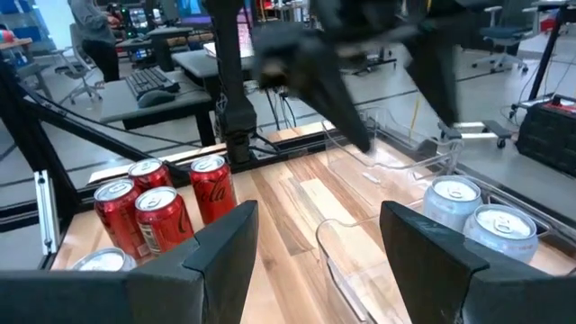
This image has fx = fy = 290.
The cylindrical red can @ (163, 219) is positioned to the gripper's left.
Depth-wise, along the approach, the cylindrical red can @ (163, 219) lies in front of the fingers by 0.24 m.
